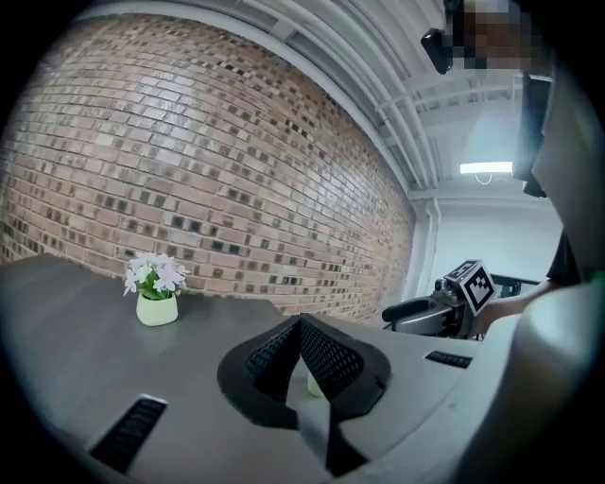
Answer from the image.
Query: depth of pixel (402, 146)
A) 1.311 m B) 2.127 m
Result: A
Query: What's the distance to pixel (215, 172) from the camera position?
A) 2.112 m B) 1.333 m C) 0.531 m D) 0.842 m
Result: C
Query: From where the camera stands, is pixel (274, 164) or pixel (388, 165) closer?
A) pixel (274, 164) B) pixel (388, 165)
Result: A
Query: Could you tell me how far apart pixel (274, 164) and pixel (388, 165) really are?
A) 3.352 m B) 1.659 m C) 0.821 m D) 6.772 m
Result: B
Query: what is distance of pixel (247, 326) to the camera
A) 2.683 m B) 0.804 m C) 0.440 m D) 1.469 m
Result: C
